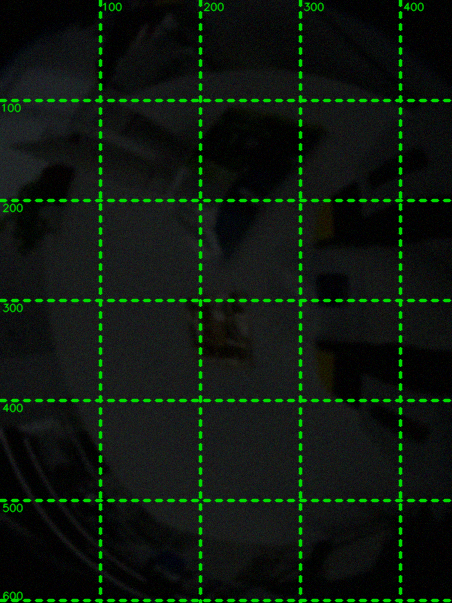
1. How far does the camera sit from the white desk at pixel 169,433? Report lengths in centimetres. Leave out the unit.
22
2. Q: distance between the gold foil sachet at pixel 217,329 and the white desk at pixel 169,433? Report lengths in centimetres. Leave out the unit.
18
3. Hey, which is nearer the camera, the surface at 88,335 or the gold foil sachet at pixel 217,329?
gold foil sachet at pixel 217,329
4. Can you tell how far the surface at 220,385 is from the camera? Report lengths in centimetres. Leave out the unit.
17
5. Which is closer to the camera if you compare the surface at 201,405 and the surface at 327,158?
surface at 327,158
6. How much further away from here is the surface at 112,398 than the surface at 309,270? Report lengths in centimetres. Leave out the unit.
19
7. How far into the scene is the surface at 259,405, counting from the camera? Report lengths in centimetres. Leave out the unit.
15
